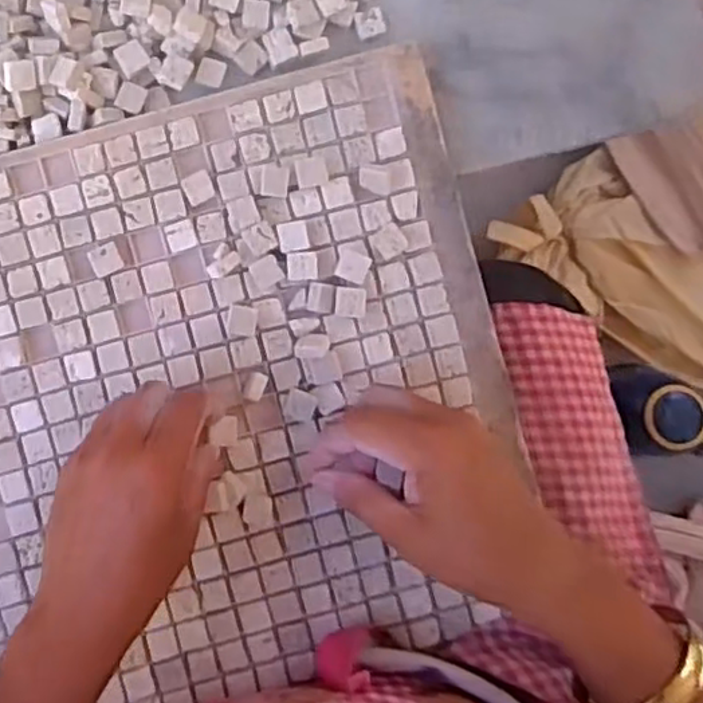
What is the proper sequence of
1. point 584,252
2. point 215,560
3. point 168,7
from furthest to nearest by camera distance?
point 584,252
point 215,560
point 168,7

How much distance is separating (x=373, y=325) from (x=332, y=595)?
0.482 ft

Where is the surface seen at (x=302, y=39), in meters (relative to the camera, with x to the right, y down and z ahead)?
(-0.027, -0.173, 0.420)

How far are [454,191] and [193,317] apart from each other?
15.5 centimetres

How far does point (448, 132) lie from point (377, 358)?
12.9 cm

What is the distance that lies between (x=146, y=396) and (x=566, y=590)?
0.658 feet

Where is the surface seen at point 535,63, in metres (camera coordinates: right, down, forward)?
(0.100, -0.162, 0.447)

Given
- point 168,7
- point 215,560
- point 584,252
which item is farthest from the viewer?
point 584,252

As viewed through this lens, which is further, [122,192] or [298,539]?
[298,539]

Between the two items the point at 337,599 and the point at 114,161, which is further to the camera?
the point at 337,599

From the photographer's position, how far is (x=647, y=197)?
3.014ft

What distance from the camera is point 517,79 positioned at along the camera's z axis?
445mm

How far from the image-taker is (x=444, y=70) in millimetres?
436

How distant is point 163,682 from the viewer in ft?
1.455

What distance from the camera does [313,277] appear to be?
0.418m

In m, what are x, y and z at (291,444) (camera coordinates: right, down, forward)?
(-0.035, 0.048, 0.435)

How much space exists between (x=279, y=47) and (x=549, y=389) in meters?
0.249

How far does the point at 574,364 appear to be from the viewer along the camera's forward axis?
1.651 feet

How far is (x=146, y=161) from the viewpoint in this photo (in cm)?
40.1

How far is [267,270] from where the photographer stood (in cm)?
41.6

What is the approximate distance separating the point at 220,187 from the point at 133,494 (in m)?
0.165

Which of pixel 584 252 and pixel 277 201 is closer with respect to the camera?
pixel 277 201

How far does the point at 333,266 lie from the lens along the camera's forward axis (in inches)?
16.68
